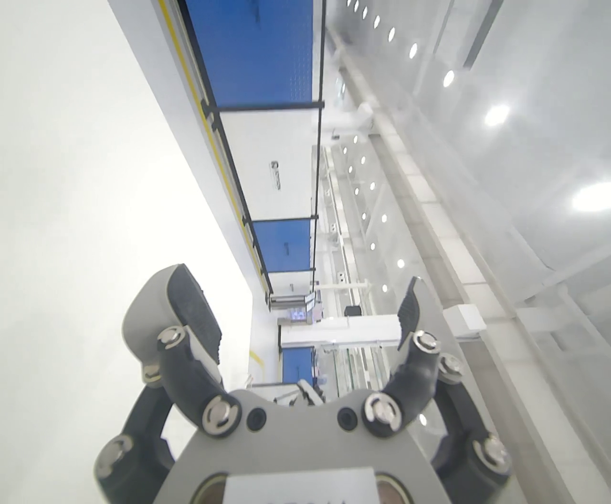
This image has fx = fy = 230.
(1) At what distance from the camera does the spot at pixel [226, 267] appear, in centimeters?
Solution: 67.1 cm
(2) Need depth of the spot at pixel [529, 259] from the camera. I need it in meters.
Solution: 2.668 m
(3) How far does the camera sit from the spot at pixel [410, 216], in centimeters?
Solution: 442.4 cm
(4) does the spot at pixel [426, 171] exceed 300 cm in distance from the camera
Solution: Yep
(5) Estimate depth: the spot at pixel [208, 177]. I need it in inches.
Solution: 80.0 in
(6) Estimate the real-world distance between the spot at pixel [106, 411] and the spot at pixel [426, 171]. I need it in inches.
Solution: 208.5 in
